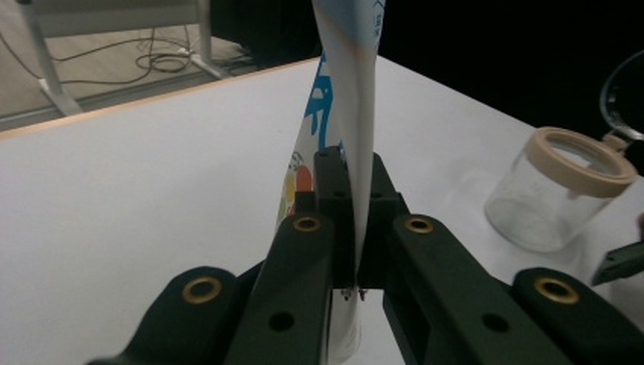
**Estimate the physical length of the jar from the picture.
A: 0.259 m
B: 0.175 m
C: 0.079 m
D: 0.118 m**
D

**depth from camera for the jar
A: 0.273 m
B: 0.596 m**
A

